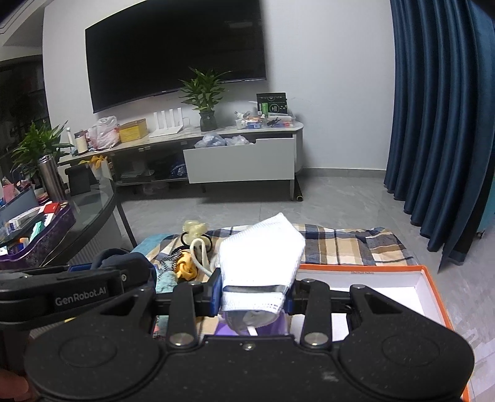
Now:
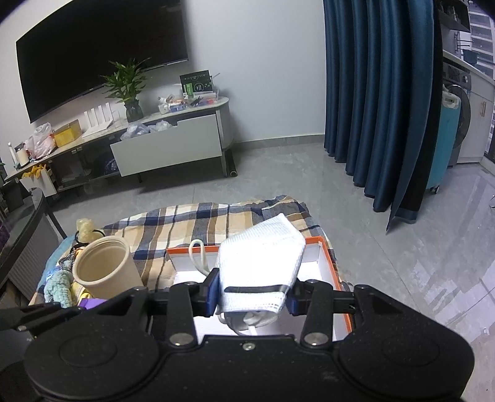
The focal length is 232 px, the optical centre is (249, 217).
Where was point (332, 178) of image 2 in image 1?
[391, 214]
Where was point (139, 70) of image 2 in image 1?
[218, 81]
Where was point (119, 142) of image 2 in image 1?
[192, 149]
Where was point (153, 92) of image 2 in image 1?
[228, 105]
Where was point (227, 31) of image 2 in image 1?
[304, 57]
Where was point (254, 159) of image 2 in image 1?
[319, 187]
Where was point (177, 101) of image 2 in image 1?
[254, 119]
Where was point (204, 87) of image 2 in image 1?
[280, 109]
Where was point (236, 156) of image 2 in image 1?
[301, 181]
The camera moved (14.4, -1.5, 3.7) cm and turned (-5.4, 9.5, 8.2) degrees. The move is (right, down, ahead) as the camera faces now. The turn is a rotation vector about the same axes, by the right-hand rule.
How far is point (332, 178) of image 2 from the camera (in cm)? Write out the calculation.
Same point in image 1: (391, 214)
Lens distortion: too large to triangulate
Depth by eye ~ 127.6 cm
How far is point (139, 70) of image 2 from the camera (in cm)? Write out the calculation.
Same point in image 1: (218, 81)
Lens distortion: too large to triangulate
Depth by eye ~ 106.4 cm
